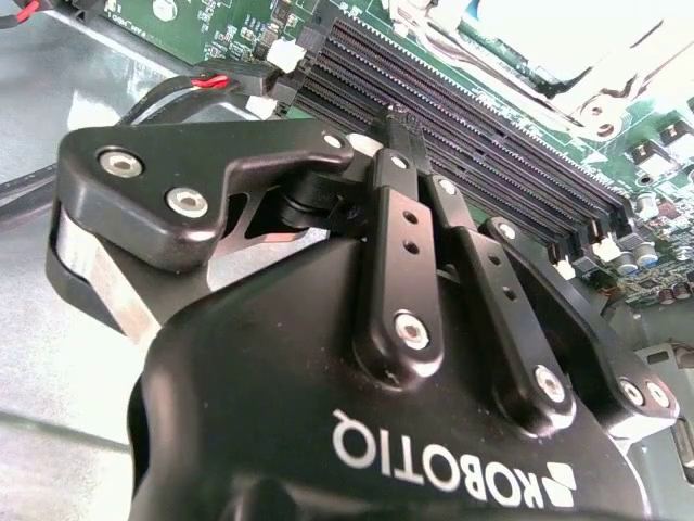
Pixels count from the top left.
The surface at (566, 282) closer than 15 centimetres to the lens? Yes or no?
Yes.

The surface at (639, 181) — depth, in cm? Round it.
16 centimetres.

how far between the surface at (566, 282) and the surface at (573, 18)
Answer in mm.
72 millimetres.

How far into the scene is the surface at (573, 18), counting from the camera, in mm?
114 millimetres.

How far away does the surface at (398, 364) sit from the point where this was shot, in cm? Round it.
6 centimetres.

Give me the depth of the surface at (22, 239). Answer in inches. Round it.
4 inches.

